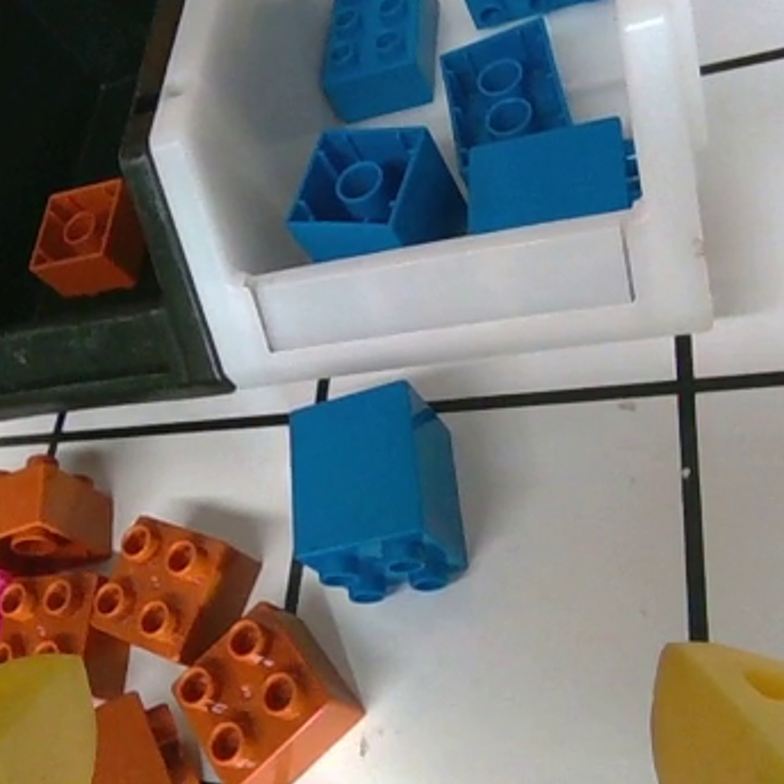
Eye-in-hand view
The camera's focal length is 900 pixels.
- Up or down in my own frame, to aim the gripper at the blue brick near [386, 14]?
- Up
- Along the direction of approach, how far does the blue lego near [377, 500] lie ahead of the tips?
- 0.099m
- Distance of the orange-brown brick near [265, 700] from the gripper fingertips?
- 0.116m
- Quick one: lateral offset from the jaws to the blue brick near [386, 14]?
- Right: 0.009m
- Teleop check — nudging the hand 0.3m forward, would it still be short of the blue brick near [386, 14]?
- Nope
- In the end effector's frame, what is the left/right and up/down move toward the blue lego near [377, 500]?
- Right: 0.004m, down: 0.044m
